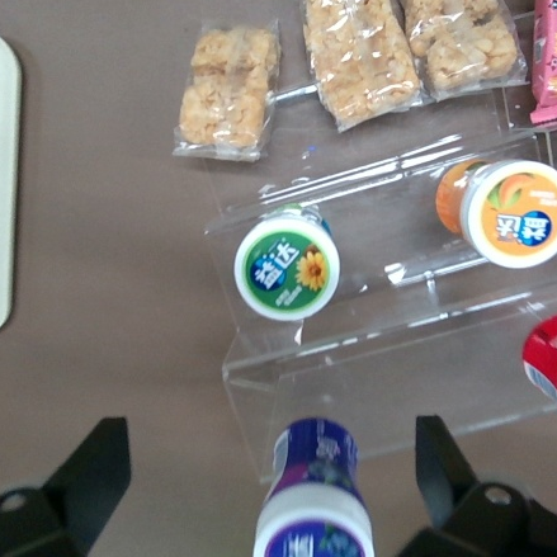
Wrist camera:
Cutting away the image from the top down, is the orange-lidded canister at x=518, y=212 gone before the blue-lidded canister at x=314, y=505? yes
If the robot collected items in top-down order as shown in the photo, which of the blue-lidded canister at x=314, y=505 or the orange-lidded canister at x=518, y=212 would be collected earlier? the orange-lidded canister
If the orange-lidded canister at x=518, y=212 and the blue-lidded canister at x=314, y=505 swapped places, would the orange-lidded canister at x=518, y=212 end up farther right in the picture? no
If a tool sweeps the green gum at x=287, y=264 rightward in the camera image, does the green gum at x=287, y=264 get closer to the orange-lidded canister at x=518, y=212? yes
